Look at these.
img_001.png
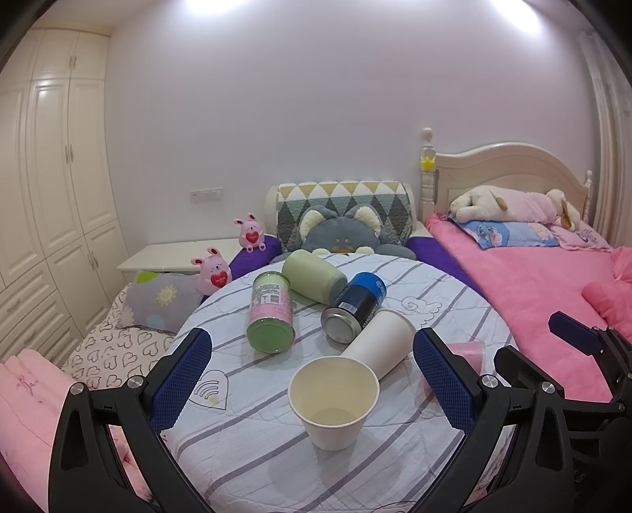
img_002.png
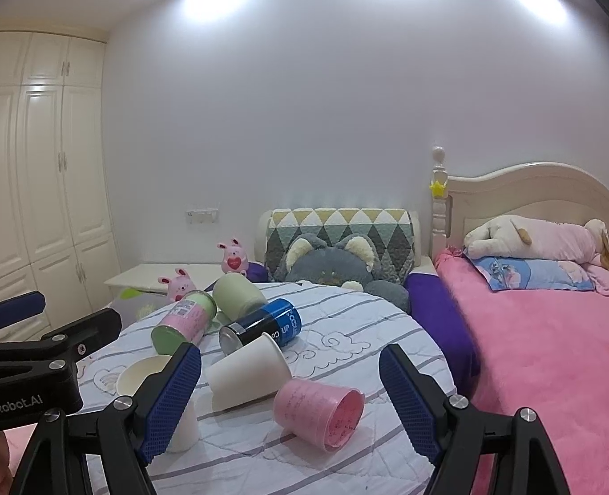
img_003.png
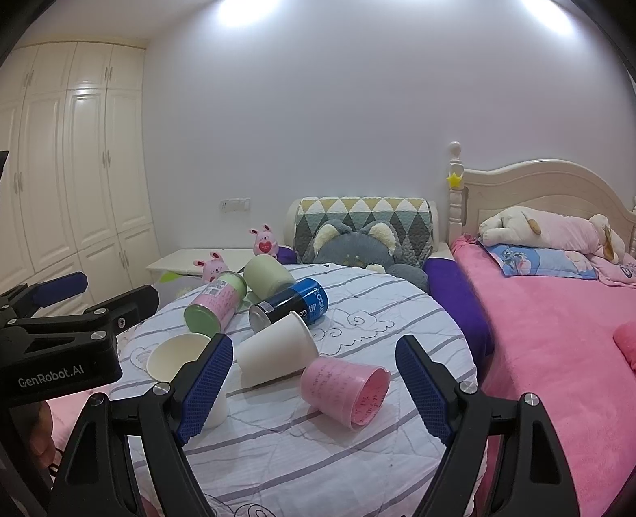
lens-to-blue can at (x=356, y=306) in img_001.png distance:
0.32 m
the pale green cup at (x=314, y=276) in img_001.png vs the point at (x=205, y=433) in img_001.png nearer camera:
the point at (x=205, y=433) in img_001.png
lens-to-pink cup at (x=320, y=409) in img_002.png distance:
0.21 m
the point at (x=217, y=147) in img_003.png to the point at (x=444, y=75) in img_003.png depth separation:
0.52 m
